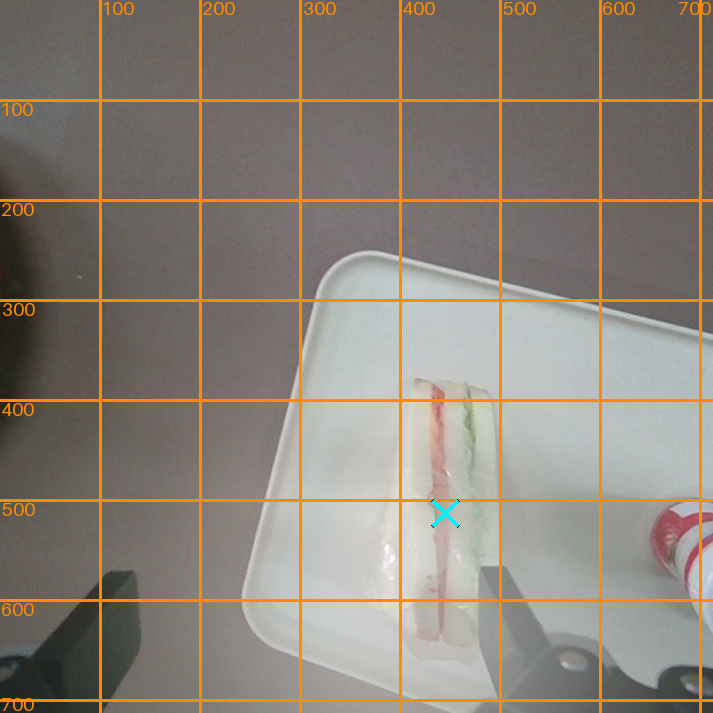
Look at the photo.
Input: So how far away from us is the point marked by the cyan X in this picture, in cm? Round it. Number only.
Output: 29
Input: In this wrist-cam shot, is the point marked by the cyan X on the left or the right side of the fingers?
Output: right
